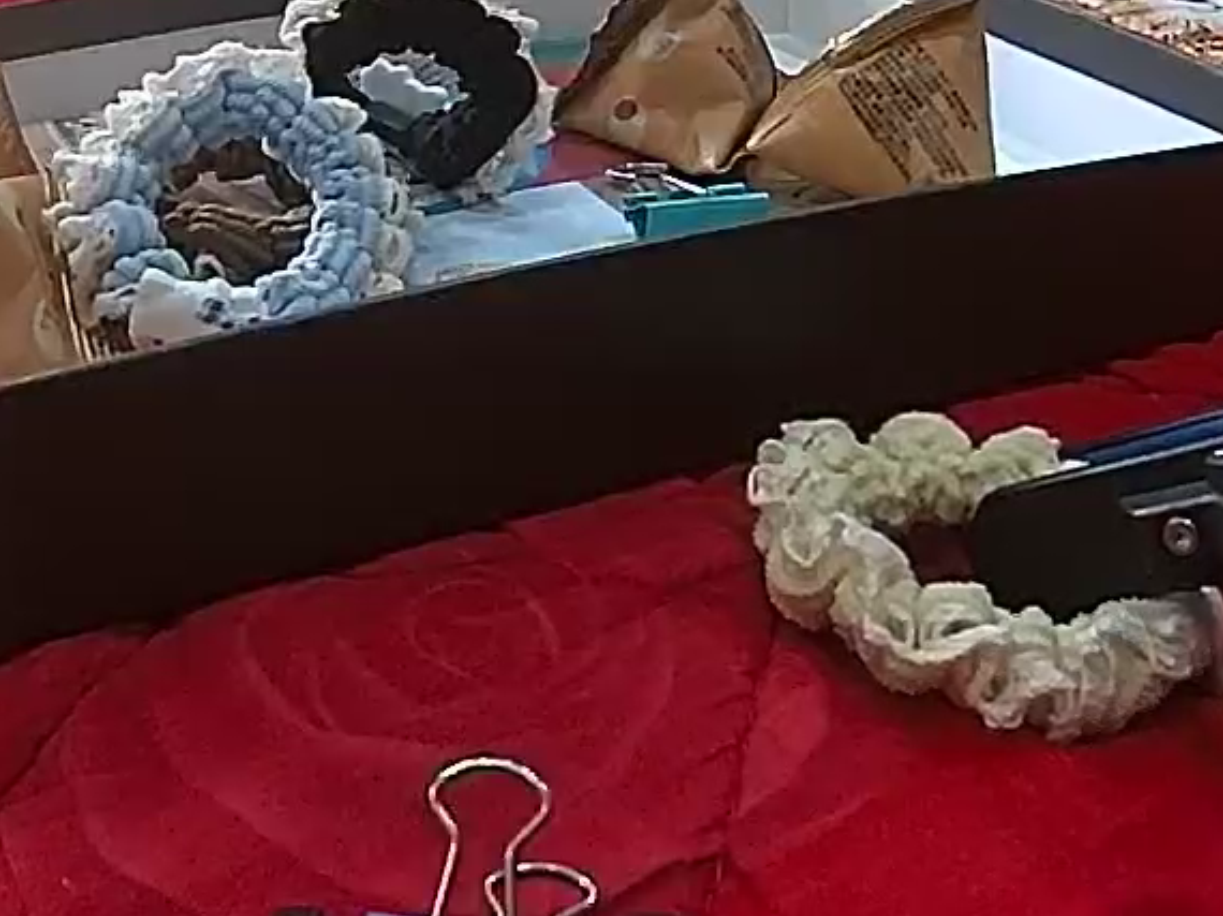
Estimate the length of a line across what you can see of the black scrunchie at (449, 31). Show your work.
Physical span ≈ 4.3 cm
Edge pixels: (350, 1), (507, 140)
Apparent span = √((507 − 350)² + (140 − 1)²) = 210 px
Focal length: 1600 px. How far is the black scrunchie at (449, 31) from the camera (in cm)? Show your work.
Distance from the camera = focal length × physical span ÷ apparent span = 1600 × 4.3 ÷ 210 = 32.8 cm
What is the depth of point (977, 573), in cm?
21.2
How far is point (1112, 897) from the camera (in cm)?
17.4
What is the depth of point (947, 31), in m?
0.304
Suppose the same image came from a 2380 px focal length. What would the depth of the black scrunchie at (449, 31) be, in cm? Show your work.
Distance from the camera = focal length × physical span ÷ apparent span = 2380 × 4.3 ÷ 210 = 48.7 cm
